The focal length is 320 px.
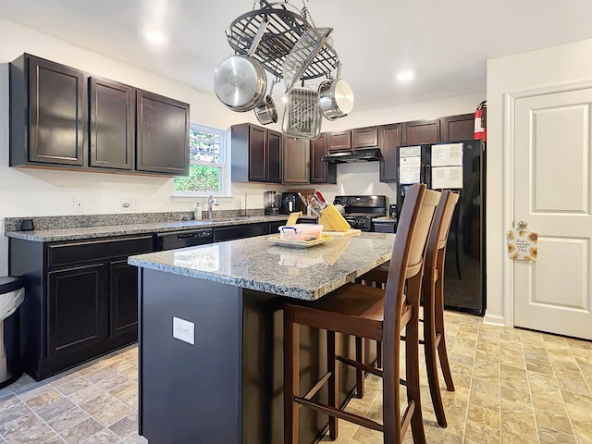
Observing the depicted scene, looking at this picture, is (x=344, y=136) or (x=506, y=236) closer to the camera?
(x=506, y=236)

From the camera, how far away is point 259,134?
176 inches

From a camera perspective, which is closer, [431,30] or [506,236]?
[431,30]

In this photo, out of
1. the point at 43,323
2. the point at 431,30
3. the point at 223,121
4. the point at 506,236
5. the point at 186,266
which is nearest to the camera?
the point at 186,266

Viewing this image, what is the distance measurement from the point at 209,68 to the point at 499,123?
2906mm

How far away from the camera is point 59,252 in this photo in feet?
7.20

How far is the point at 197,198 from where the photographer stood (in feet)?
13.1

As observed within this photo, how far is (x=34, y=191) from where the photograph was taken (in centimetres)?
261

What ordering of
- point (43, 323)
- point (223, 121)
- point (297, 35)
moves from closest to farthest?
1. point (297, 35)
2. point (43, 323)
3. point (223, 121)

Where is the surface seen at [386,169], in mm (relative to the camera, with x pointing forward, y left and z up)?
(4418, -1232, 714)

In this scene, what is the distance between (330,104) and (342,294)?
1033mm

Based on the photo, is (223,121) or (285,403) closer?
(285,403)

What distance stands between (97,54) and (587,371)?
473cm

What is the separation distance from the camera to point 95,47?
9.50 feet

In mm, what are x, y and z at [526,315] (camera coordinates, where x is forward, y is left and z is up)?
(3006, -2145, -872)

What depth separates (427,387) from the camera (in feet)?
6.86

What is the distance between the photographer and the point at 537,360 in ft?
7.95

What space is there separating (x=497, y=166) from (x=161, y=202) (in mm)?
3453

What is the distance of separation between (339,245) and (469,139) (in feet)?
9.61

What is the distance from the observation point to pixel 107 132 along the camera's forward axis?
9.01 feet

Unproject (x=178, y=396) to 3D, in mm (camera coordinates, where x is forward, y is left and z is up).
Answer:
(1344, 486, -724)

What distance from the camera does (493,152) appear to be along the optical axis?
309 centimetres

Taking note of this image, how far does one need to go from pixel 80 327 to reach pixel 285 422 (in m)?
1.85
